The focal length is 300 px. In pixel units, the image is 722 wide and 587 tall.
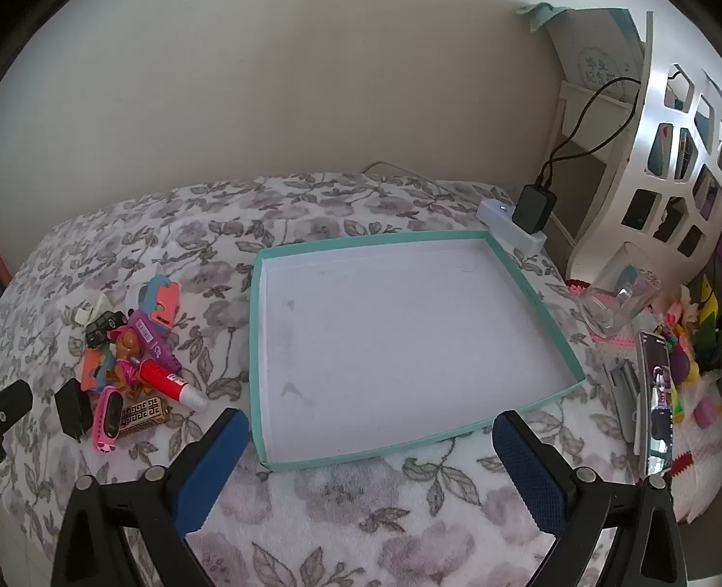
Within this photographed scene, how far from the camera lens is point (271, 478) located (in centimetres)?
18.3

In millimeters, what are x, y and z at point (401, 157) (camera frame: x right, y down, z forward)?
(78, -273, 544)

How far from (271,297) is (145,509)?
274 mm

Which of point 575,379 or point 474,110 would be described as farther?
point 474,110

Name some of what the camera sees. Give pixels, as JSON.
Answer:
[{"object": "standing phone", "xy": [655, 403]}]

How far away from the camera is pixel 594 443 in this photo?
7.58 inches

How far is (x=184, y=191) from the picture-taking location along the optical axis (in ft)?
1.703

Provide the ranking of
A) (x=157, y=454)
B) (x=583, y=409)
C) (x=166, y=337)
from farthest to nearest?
(x=166, y=337)
(x=583, y=409)
(x=157, y=454)

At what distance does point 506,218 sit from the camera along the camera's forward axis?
39.8 centimetres

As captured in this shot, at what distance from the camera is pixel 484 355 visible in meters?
0.263

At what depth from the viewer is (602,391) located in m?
0.232

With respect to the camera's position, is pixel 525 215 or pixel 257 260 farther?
pixel 525 215

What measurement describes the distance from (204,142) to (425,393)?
0.618 meters

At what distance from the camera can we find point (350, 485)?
7.23 inches

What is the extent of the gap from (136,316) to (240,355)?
12.4cm

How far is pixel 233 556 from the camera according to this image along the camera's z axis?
0.135 metres

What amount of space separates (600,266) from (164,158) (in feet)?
2.827

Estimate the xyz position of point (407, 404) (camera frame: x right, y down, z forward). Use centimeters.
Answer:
(3.8, 9.1, 22.9)
